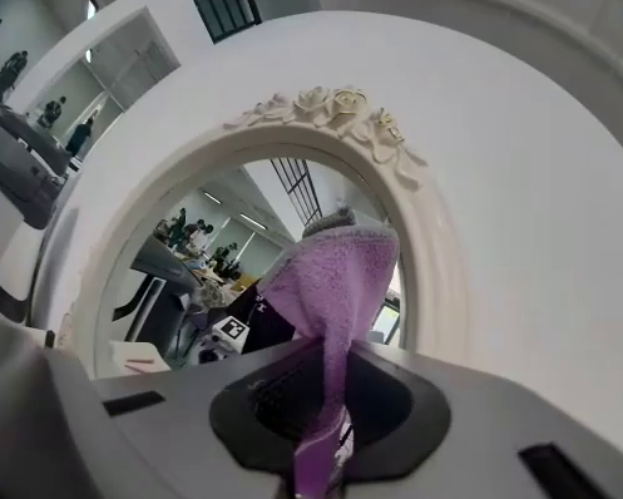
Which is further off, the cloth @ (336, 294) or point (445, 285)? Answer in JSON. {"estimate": "point (445, 285)"}
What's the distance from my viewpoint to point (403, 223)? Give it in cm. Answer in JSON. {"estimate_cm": 14.7}
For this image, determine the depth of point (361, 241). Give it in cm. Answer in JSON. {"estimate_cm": 9.3}
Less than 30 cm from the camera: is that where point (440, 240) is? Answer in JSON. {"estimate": true}
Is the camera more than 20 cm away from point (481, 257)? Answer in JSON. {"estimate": false}
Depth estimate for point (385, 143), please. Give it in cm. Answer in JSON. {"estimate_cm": 17.1}
